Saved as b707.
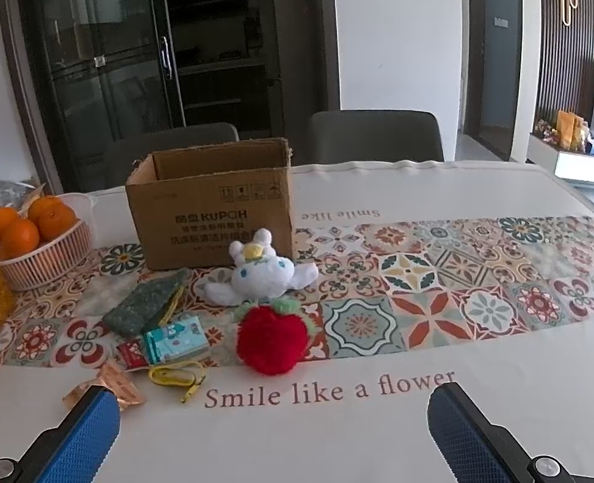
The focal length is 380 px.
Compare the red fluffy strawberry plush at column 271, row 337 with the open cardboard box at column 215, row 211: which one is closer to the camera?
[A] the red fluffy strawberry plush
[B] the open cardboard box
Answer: A
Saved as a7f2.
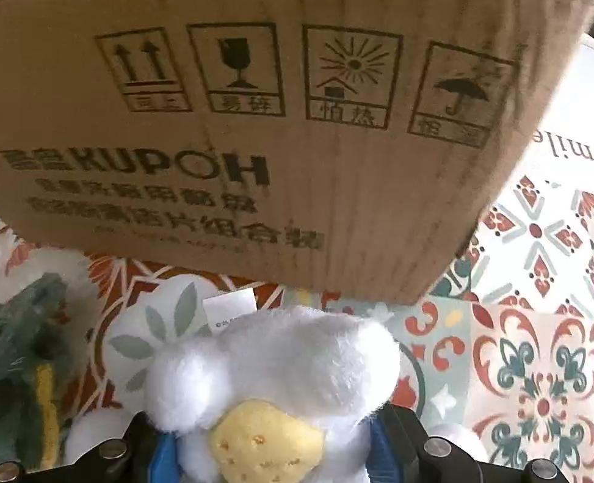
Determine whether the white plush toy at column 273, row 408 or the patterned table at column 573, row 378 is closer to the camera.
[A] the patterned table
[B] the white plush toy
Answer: B
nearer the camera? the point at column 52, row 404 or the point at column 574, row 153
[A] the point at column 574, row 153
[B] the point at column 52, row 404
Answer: B
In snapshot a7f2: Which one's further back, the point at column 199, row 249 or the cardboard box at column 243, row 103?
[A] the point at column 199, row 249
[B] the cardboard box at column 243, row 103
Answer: A
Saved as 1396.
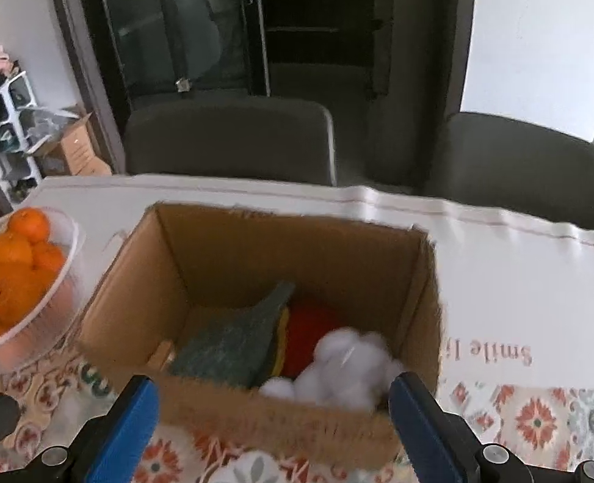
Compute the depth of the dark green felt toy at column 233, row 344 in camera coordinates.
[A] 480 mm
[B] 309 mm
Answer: B
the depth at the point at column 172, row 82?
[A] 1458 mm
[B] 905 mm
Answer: A
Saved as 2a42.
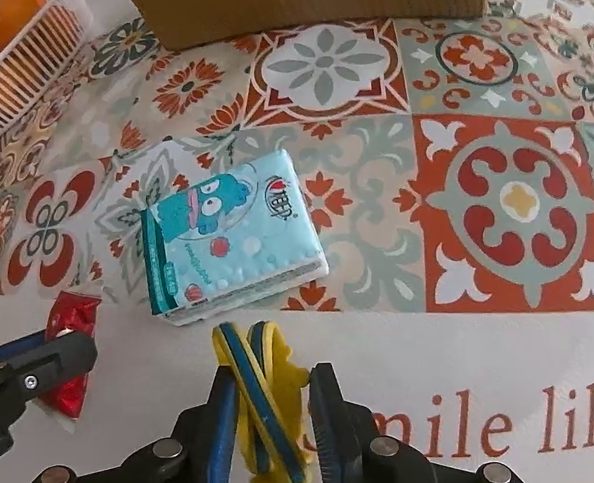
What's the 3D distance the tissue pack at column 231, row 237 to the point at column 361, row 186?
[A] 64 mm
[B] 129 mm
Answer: A
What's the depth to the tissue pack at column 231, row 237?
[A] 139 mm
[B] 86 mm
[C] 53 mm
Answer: A
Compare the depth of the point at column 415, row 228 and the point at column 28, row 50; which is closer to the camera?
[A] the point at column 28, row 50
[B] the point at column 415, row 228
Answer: B
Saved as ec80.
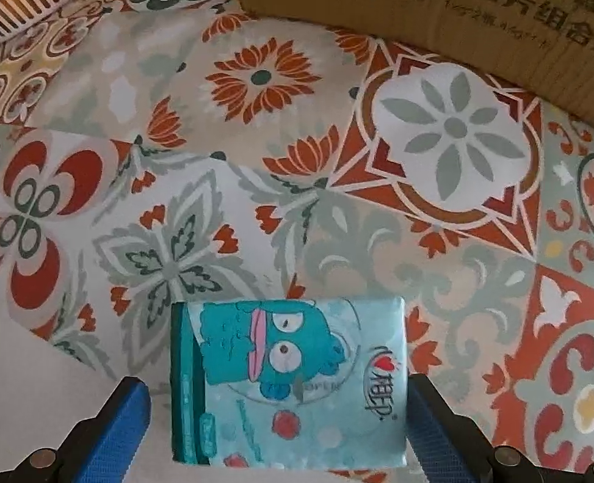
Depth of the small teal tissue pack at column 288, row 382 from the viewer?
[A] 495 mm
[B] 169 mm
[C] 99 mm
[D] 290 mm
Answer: C
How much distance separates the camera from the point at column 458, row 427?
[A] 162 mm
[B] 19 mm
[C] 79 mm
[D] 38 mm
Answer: C
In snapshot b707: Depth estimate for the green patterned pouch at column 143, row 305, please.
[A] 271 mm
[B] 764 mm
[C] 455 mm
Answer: C
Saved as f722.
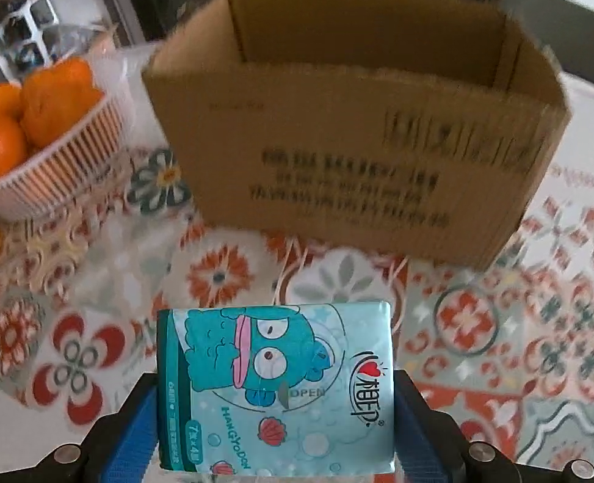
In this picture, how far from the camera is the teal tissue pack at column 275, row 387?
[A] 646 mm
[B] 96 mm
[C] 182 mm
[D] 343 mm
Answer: B
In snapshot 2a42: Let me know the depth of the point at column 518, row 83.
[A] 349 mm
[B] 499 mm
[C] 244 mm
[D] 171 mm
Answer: D
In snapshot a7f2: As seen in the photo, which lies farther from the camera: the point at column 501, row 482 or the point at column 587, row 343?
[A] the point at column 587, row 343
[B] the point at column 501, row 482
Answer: A
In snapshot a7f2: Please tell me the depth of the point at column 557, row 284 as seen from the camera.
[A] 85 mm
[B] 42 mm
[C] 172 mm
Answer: C
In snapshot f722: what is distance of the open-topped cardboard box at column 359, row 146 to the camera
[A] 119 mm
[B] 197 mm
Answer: B
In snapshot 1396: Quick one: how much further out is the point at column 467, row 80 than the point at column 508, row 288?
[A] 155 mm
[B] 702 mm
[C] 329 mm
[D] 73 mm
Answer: B
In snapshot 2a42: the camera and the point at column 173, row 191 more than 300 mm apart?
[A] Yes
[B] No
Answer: B
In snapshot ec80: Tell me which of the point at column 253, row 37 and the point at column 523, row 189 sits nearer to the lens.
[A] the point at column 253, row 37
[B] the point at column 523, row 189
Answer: B
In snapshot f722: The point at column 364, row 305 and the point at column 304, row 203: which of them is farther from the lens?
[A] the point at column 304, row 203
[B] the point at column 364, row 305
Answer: A
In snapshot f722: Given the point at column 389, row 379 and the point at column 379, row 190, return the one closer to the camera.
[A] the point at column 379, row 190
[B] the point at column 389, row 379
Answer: B
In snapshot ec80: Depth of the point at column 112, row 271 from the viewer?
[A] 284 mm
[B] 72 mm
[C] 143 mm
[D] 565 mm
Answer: C
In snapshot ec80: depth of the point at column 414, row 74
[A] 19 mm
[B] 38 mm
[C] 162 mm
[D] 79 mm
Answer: C
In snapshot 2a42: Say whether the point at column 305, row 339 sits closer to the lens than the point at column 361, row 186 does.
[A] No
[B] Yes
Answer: B
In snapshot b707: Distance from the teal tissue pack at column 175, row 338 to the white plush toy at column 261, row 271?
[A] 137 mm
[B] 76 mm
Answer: A
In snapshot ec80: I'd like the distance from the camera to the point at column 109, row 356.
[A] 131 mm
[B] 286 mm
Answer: A
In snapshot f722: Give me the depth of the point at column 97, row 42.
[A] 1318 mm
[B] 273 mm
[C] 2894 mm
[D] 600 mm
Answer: A
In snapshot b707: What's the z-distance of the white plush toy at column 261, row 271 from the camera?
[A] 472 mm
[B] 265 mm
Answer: A
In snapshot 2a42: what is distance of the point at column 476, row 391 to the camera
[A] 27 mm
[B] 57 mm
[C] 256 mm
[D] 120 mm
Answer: D
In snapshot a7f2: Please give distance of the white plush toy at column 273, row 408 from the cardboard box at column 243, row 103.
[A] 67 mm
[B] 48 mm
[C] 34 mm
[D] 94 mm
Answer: A
